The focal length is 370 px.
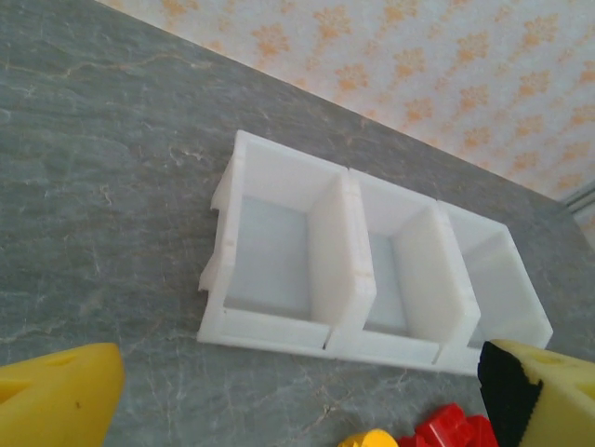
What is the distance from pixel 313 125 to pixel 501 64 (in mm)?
328

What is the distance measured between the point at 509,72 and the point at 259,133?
0.44 m

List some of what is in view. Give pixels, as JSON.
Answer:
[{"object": "yellow brick", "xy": [372, 438]}]

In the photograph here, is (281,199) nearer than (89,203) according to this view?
No

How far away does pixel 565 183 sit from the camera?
80.6cm

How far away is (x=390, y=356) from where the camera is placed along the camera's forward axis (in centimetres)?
32.9

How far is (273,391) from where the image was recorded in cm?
30.0

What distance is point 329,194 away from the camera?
37.4 centimetres

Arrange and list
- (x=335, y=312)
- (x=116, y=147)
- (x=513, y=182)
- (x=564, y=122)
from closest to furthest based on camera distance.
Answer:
1. (x=335, y=312)
2. (x=116, y=147)
3. (x=564, y=122)
4. (x=513, y=182)

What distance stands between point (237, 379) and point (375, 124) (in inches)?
18.91

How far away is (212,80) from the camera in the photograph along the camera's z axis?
49.0cm

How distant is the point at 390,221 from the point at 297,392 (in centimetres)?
22.3

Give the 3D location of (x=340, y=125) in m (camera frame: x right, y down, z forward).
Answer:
(0.075, -0.155, 0.572)

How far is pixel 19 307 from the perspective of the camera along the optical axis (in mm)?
253

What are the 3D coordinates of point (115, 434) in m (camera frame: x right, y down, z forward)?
(-0.117, 0.138, 0.239)

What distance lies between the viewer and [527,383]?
0.243ft

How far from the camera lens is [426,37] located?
21.59 inches
